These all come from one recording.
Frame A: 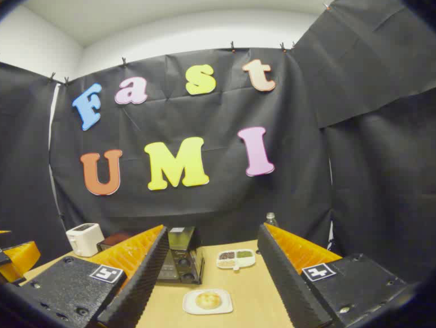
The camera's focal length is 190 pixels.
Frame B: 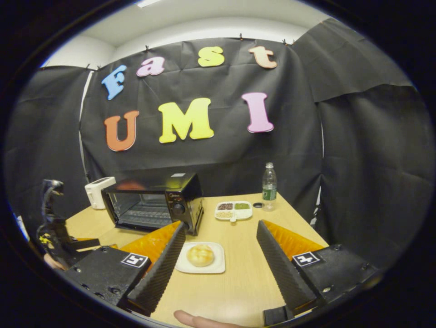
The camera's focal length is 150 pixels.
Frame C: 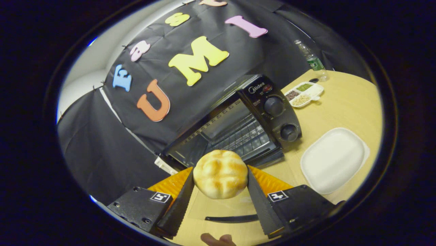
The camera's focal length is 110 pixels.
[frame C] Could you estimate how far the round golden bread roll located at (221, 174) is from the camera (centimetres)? About 11.3 cm.
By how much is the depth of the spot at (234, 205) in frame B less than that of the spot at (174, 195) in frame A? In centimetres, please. 34.5 cm.
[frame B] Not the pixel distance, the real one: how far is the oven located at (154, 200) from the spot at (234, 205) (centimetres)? About 37.7 cm.
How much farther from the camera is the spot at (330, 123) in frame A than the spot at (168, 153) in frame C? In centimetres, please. 60.1 cm.
